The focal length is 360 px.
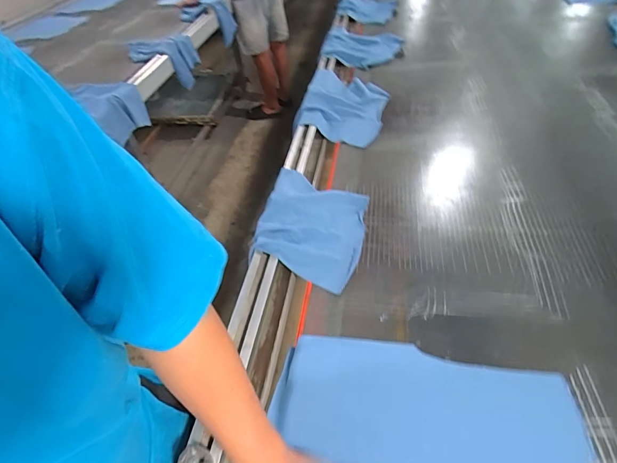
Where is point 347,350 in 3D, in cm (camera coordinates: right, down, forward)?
(6.2, 18.9, 57.2)

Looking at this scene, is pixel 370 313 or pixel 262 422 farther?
pixel 370 313

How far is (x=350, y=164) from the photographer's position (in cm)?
102.1

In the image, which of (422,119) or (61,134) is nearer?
(61,134)

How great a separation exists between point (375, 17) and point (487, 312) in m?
1.774

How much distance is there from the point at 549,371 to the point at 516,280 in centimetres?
16.9

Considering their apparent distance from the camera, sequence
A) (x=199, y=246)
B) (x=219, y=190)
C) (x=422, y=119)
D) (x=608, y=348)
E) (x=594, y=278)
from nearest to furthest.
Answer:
(x=199, y=246)
(x=608, y=348)
(x=594, y=278)
(x=422, y=119)
(x=219, y=190)

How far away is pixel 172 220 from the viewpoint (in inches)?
12.05

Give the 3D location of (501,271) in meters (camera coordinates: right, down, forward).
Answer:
(0.359, 0.074, 0.665)

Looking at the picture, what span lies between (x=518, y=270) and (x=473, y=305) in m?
0.122

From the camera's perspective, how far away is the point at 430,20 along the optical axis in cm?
196.4

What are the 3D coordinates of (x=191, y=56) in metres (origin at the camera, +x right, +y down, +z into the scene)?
(-0.536, -0.800, 1.642)

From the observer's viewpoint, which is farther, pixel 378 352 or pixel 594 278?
pixel 594 278

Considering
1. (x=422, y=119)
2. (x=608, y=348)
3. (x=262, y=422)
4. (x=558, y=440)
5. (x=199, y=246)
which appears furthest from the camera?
(x=422, y=119)

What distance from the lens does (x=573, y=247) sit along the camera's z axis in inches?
27.64

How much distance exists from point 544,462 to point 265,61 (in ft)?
8.665

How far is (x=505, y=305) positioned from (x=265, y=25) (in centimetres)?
235.3

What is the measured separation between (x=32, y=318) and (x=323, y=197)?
0.661m

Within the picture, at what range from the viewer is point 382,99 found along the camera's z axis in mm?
1168

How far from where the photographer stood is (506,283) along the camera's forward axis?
64.4 centimetres

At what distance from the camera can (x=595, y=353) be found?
547 mm

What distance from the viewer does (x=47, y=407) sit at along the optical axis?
0.229 metres

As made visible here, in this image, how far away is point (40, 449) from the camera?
0.231 m
